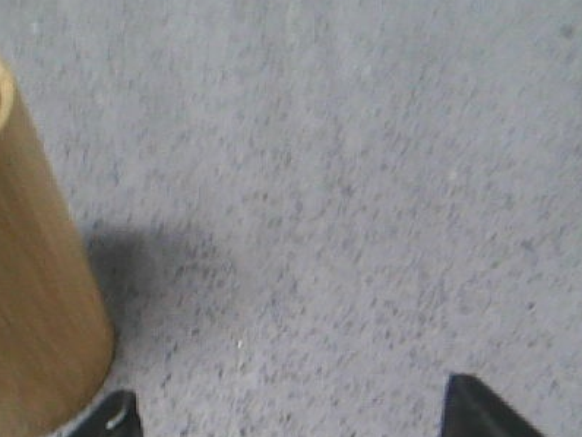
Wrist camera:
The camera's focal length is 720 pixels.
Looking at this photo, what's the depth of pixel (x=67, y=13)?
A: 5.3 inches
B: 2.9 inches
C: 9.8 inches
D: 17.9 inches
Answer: D
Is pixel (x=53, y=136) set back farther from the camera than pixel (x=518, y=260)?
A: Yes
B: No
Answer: A
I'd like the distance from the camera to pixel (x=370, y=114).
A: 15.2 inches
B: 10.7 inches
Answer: A
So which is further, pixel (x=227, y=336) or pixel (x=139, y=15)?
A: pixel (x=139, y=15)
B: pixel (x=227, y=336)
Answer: A
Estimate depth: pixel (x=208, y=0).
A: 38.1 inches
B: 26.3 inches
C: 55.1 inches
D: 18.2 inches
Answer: D
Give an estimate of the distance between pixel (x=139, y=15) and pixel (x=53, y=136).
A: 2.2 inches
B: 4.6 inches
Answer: B
